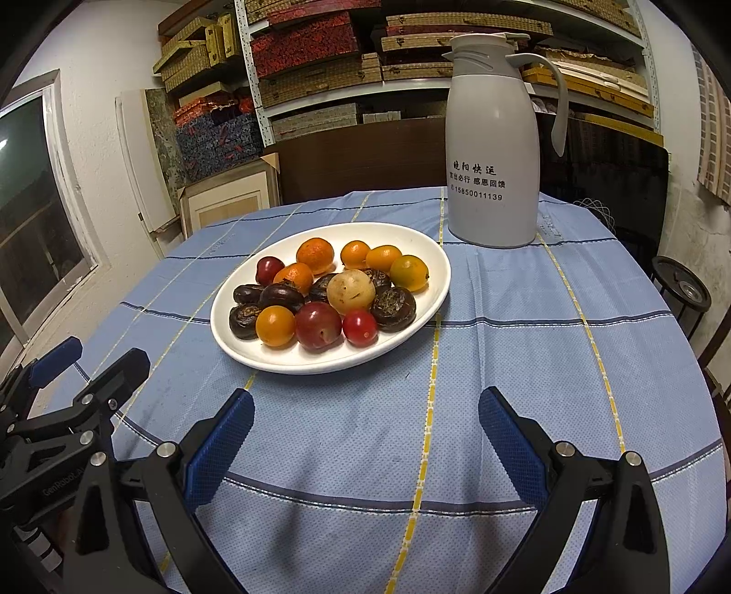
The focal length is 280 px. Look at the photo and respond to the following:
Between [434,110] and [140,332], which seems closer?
[140,332]

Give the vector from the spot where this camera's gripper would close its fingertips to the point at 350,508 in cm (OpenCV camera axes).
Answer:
(-1.2, 8.5, 1.4)

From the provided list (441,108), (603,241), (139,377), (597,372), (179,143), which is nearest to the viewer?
(139,377)

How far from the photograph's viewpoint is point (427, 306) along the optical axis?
250mm

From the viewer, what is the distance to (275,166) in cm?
106.5

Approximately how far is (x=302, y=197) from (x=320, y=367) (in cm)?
113.7

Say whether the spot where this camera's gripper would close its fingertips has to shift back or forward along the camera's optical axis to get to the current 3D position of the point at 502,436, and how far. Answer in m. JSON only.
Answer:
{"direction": "back", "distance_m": 0.042}

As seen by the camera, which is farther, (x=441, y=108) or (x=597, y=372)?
(x=441, y=108)

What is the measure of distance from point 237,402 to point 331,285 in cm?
16.6

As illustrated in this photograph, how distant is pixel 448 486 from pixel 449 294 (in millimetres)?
194

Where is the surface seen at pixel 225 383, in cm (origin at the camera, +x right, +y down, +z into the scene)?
(-13.4, 6.8, 23.7)

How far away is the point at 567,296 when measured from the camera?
0.252 metres

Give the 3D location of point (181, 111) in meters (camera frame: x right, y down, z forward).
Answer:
(-1.043, -1.121, 1.005)

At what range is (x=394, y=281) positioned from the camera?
0.926ft

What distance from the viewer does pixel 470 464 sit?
0.501 ft

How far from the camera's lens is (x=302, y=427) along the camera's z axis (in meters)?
0.194

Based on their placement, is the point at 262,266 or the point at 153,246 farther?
the point at 153,246

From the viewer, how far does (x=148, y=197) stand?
1.048 meters

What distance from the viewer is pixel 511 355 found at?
213 mm

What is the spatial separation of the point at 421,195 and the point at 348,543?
0.565 metres

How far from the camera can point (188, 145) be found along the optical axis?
3.719 feet

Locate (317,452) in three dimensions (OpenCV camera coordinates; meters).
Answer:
(-0.035, 0.099, 0.178)

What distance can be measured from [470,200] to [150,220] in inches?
60.08

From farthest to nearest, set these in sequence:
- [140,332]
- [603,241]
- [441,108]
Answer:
[441,108], [140,332], [603,241]

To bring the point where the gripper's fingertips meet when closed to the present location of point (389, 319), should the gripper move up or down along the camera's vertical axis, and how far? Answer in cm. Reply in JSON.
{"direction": "up", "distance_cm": 3.0}

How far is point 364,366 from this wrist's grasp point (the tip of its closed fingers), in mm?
104

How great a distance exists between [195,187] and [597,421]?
1655mm
